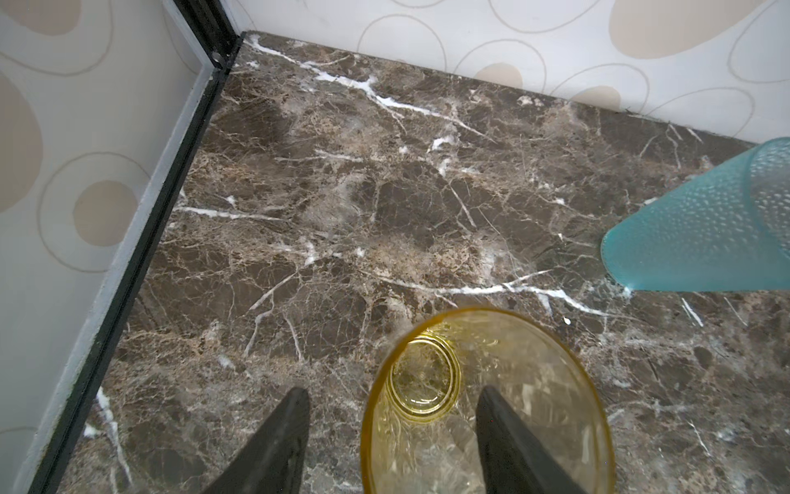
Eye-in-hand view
required lateral move for the frosted tumbler near (706,239) ... right
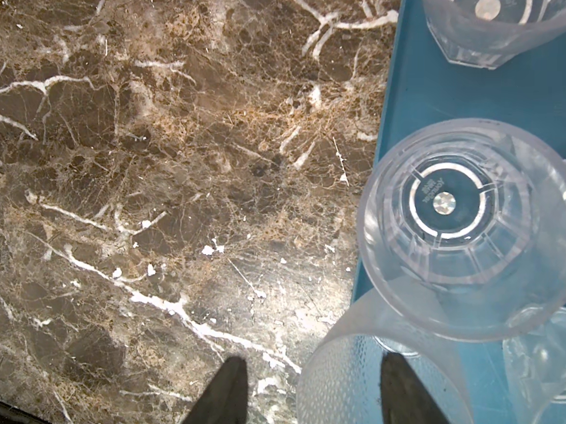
required lateral move for the frosted tumbler near (338,411) ... right
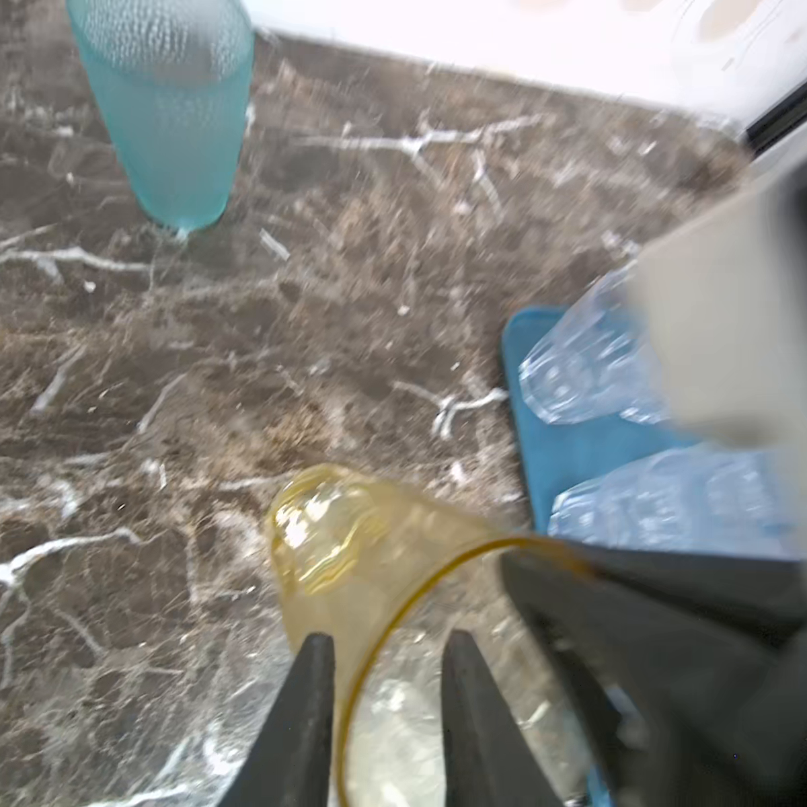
required lateral move for the frosted tumbler near (128,37) ... left
